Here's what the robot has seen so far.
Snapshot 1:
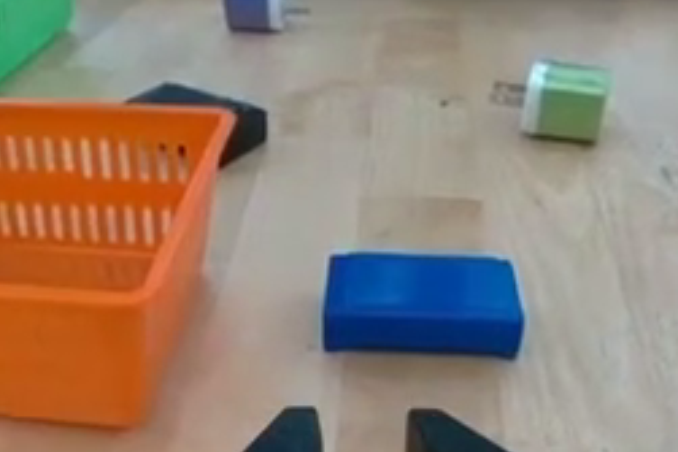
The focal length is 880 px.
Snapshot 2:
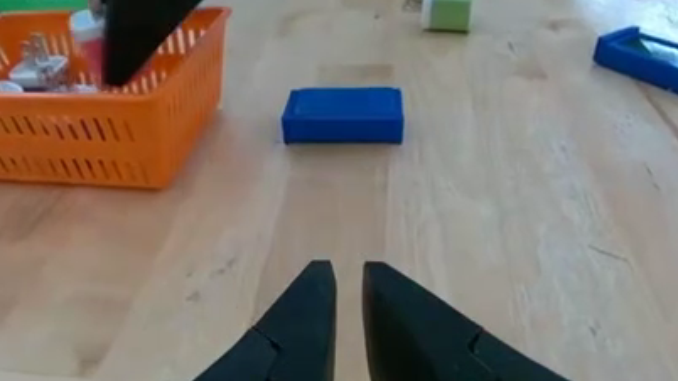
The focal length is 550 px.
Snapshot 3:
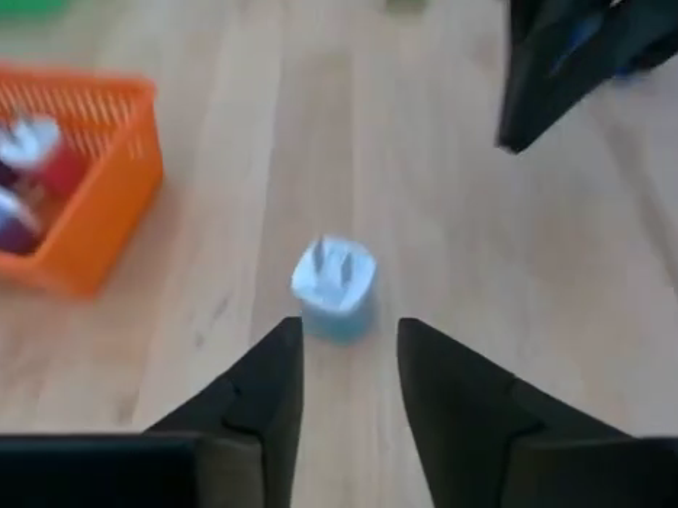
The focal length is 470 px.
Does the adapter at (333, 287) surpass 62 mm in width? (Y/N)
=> N.
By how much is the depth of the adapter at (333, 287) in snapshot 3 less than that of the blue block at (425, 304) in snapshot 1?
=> 93 mm.
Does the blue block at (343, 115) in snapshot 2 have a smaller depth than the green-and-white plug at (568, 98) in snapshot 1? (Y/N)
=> Y.
